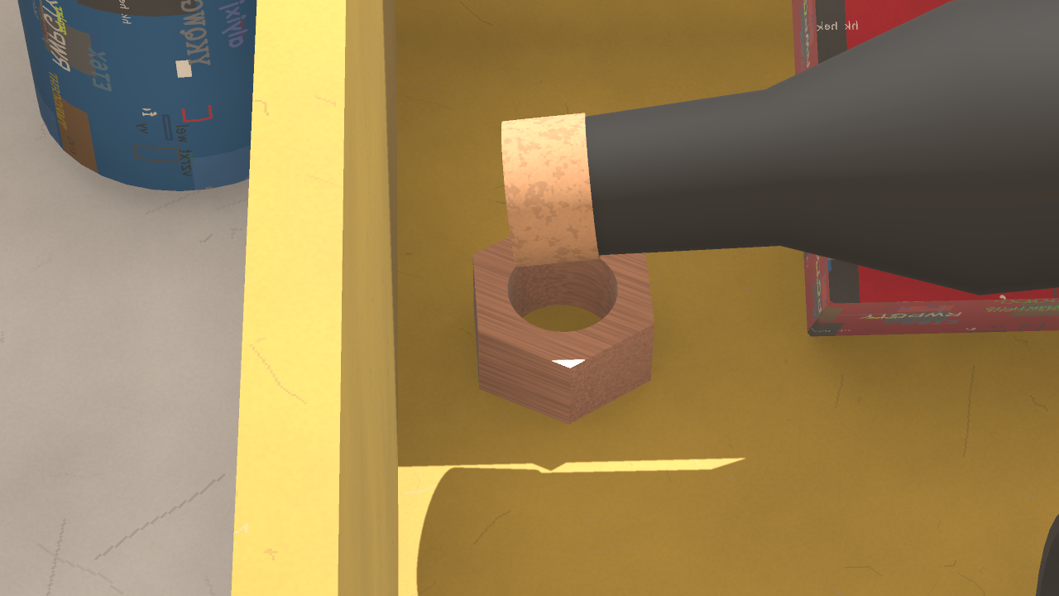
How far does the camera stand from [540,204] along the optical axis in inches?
21.36

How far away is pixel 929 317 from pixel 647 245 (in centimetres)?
8.1

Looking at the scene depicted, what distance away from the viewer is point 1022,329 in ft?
2.018

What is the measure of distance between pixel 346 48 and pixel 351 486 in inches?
2.42

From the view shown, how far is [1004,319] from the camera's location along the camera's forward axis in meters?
0.601

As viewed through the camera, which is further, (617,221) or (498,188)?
(498,188)

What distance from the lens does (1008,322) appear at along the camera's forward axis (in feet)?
1.987

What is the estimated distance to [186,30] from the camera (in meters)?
0.600

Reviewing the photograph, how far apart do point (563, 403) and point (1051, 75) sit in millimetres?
135

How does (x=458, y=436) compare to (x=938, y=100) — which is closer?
(x=938, y=100)

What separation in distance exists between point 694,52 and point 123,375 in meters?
0.165

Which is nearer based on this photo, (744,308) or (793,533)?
(793,533)

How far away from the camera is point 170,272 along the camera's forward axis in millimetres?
635

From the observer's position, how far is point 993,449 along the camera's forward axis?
597 mm

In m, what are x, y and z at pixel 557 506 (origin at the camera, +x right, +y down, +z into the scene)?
(0.006, 0.045, 0.587)

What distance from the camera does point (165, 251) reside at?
2.097ft

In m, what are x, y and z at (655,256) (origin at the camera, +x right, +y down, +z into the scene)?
(0.029, -0.010, 0.632)

